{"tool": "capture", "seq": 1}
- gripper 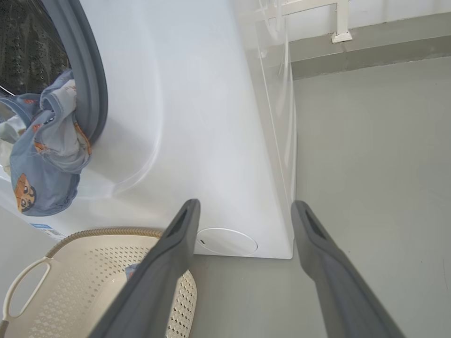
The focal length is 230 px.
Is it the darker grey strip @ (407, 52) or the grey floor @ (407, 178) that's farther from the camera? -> the darker grey strip
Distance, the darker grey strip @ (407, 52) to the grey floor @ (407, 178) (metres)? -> Approximately 0.525 metres.
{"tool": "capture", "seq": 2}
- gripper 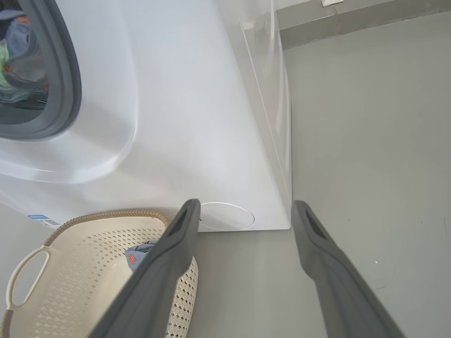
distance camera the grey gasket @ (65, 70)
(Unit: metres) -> About 0.225 metres from the camera.
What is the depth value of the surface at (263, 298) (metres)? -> Somewhere near 0.363 metres.
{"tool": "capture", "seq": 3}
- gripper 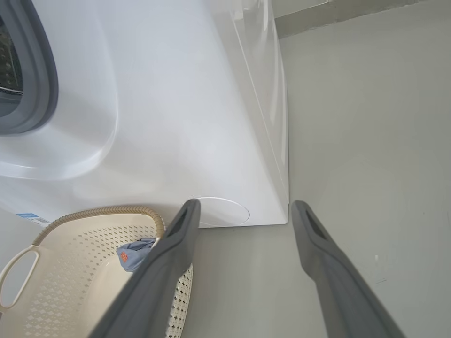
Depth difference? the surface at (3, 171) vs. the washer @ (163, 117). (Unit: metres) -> The surface at (3, 171) is 0.149 metres farther back.
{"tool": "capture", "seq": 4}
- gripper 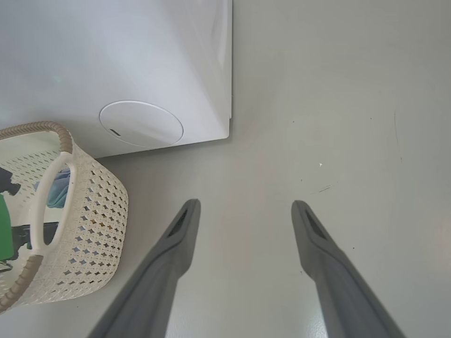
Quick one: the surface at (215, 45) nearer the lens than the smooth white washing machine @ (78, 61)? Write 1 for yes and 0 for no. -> 0
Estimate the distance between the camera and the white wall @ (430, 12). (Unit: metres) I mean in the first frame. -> It's 0.755 metres away.
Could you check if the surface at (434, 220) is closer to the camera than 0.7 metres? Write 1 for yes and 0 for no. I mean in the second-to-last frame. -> 1
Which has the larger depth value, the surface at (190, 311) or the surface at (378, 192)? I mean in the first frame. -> It would be the surface at (378, 192).
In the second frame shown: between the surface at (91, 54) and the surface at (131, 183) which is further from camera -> The farther one is the surface at (131, 183).
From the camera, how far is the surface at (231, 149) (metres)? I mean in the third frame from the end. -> The surface at (231, 149) sits about 0.251 metres away.
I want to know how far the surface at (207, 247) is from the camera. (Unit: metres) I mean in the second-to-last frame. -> It's about 0.433 metres away.
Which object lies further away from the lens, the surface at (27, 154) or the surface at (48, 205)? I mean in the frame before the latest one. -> The surface at (48, 205) lies farther out.
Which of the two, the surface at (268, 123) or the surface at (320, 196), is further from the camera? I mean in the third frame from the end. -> The surface at (320, 196) lies farther out.
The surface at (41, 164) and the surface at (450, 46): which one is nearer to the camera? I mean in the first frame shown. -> The surface at (41, 164) is closest.
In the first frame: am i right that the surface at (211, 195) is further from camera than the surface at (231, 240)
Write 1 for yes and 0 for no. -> 0
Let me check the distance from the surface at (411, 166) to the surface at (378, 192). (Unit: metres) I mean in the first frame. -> Straight line: 0.104 metres.
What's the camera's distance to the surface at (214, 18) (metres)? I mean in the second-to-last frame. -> Somewhere near 0.148 metres.
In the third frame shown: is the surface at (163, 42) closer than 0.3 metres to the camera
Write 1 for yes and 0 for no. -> 1
